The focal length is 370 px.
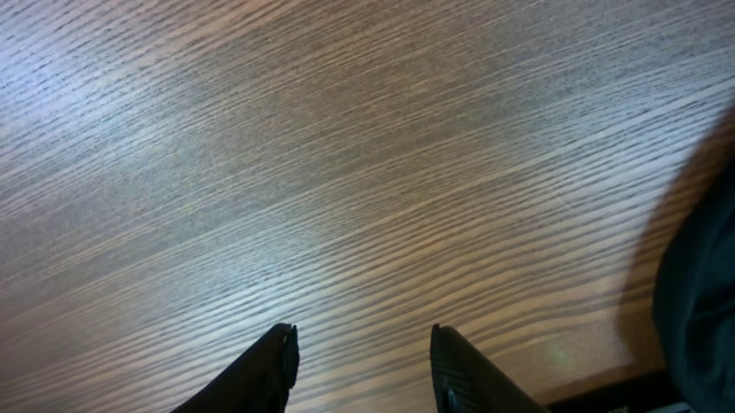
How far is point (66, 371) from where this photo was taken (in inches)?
10.40

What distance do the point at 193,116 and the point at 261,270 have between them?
9.9 cm

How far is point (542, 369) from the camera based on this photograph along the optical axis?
29.1cm

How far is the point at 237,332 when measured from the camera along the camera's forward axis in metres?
0.26

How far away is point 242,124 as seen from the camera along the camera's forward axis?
0.19 metres

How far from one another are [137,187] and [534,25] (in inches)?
8.68

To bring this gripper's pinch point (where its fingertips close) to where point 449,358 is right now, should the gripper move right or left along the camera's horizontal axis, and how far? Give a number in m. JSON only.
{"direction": "right", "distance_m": 0.019}

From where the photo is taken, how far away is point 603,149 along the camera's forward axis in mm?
206

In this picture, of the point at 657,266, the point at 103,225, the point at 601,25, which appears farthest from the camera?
the point at 657,266

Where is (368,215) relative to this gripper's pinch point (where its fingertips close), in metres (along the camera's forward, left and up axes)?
(0.123, -0.002, 0.029)

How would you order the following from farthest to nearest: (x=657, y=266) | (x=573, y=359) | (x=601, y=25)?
(x=573, y=359) → (x=657, y=266) → (x=601, y=25)

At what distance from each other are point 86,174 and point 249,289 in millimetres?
111

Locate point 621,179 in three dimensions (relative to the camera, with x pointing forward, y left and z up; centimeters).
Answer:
(21.6, -15.1, 1.5)

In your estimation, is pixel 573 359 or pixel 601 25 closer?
pixel 601 25

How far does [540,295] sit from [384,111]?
168 mm

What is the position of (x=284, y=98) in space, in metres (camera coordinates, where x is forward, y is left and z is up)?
(0.185, 0.040, 0.053)

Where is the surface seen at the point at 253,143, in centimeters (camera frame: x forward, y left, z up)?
(19.5, 5.8, 3.2)

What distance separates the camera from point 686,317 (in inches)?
9.37

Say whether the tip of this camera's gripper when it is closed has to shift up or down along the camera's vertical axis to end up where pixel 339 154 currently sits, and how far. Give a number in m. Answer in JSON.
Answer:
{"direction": "up", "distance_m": 0.062}

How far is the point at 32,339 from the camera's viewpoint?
9.80 inches

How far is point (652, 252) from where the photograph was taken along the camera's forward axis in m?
0.24

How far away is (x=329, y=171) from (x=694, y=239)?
8.88 inches

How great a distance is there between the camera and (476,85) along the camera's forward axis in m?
0.19

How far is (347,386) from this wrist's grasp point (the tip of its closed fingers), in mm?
220

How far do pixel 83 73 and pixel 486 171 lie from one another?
0.687 feet

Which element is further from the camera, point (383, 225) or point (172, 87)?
point (383, 225)

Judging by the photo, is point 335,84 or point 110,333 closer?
point 335,84
